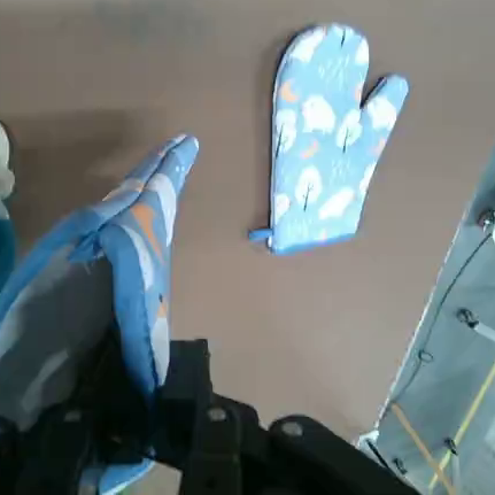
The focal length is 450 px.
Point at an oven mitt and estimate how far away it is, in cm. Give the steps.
Position in the image: (329, 136)
Edges: (279, 253), (360, 33)
Apparent size = √((360 − 279)² + (253 − 33)²) = 234 px
Real size ≈ 25.8 cm
Depth = focal length × real size ÷ apparent size = 450 × 25.8 ÷ 234 = 49.6 cm
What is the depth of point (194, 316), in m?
0.580
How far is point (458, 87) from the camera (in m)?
0.544
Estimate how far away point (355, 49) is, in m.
0.446
